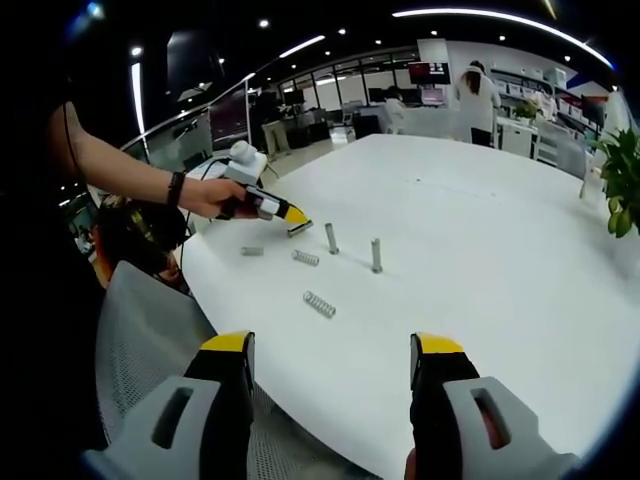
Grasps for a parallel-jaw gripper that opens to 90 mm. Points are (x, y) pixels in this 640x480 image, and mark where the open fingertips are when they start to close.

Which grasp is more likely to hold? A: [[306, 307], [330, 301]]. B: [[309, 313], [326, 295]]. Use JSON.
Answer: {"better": "B", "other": "slips"}

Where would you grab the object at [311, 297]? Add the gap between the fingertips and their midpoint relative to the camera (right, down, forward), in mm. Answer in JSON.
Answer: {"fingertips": [[310, 312], [327, 297]], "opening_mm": 32, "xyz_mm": [-12, 83, 286]}

